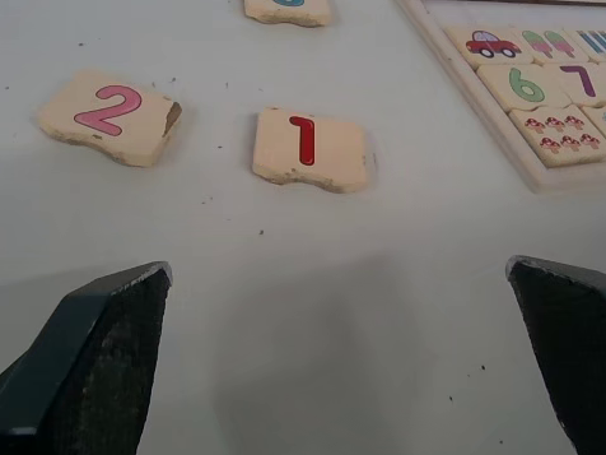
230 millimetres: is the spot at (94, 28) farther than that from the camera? no
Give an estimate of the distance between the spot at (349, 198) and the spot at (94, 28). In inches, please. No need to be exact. 4 inches
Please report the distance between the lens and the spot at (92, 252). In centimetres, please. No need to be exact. 12 centimetres
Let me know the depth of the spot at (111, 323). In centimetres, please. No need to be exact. 7 centimetres
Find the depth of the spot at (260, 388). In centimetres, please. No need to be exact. 11 centimetres
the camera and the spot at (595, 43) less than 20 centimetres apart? no
